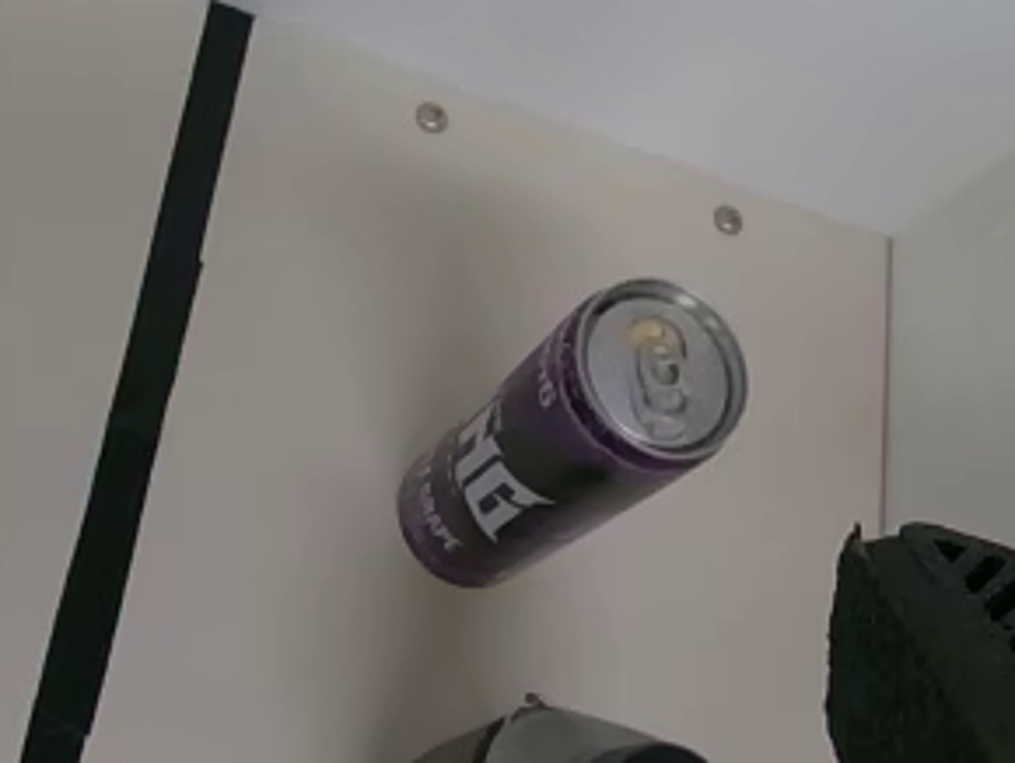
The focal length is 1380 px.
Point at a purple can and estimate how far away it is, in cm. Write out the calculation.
Location: (624, 397)
Edge pixels: (510, 376), (631, 503)
Span in pixels = √((631 − 510)² + (503 − 376)²) = 175 px
Real span ≈ 5.1 cm
Depth = focal length × real span / span in pixels = 1380 × 5.1 / 175 = 40.2 cm
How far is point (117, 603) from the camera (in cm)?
46.3
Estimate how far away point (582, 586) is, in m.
0.527
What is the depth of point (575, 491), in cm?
40.5
